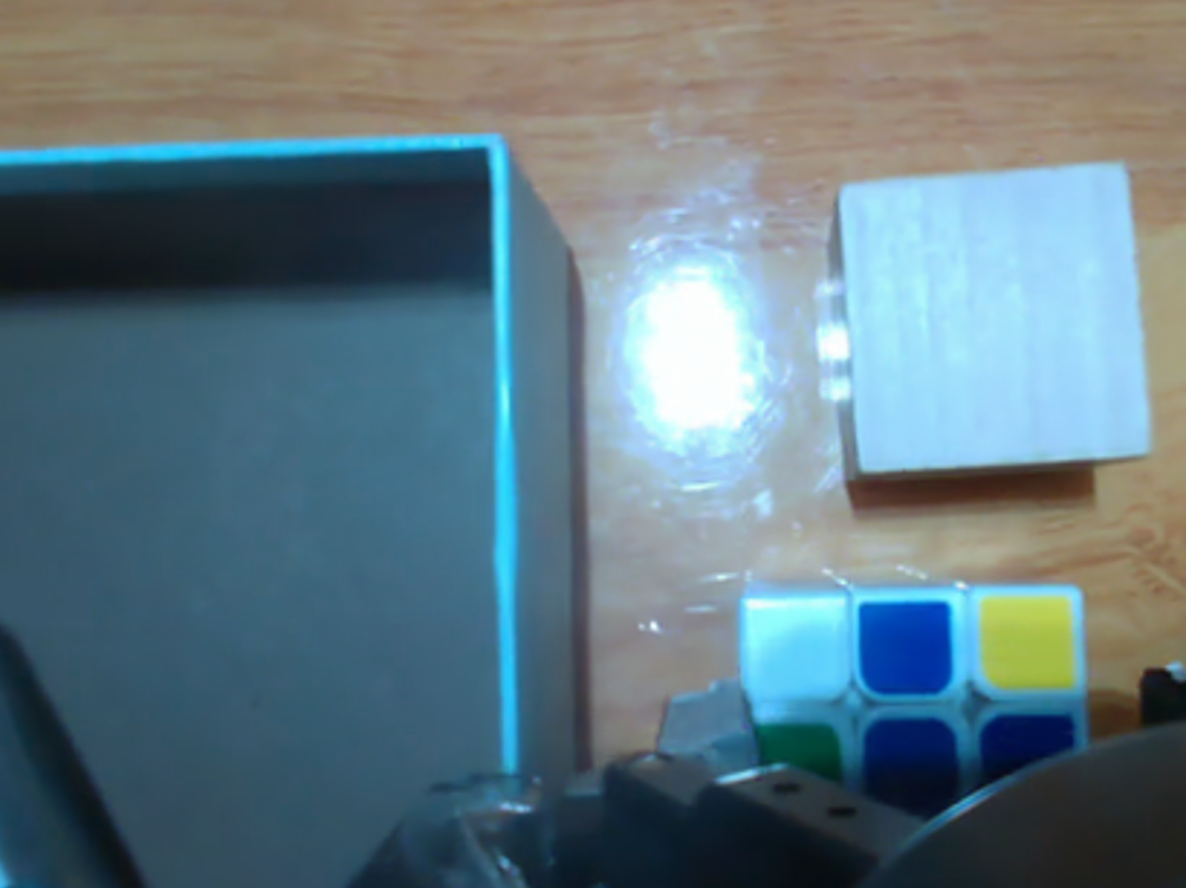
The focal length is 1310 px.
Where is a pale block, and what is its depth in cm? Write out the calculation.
Position in the image: (987, 255)
Endpoints: (978, 176), (1000, 467)
Size in pixels = √((1000 - 978)² + (467 - 176)²) = 292 px
Actual size ≈ 4.9 cm
Distance from the camera = focal length × actual size / size in pixels = 1310 × 4.9 / 292 = 22.0 cm
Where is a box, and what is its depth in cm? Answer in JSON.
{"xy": [169, 403], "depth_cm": 26.9}
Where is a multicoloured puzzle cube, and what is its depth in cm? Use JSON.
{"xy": [915, 684], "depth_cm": 20.9}
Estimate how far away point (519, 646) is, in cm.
19.7
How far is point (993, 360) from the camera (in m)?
0.218
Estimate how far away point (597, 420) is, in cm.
27.0
